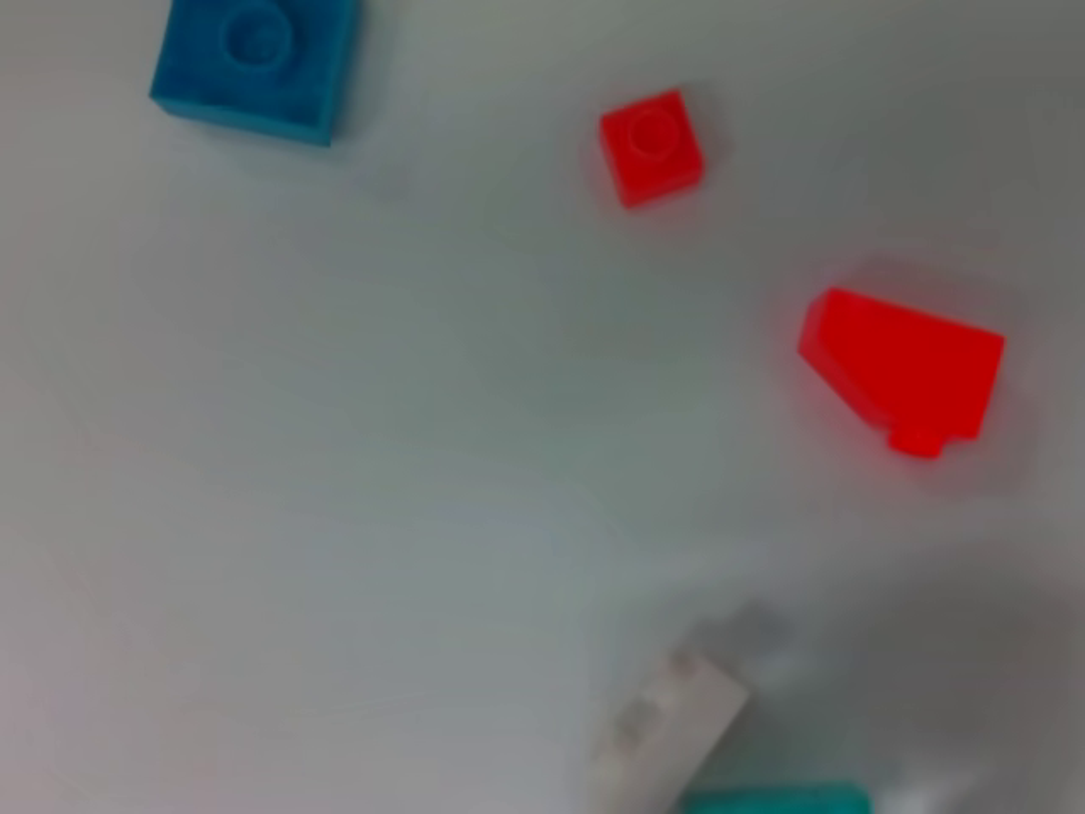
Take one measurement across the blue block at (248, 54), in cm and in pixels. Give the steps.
True span ≈ 3.3 cm
Opposite edges: (165, 38), (346, 74)
Span in the image = √((346 - 165)² + (74 - 38)²) = 185 px
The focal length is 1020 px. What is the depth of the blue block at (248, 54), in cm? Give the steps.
Distance from the camera = focal length × true span / span in the image = 1020 × 3.3 / 185 = 18.2 cm
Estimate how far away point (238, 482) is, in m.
0.20
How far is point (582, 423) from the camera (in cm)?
19.7
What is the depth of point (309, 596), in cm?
19.3
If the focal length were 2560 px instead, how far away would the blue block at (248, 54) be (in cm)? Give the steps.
Distance from the camera = focal length × true span / span in the image = 2560 × 3.3 / 185 = 45.7 cm
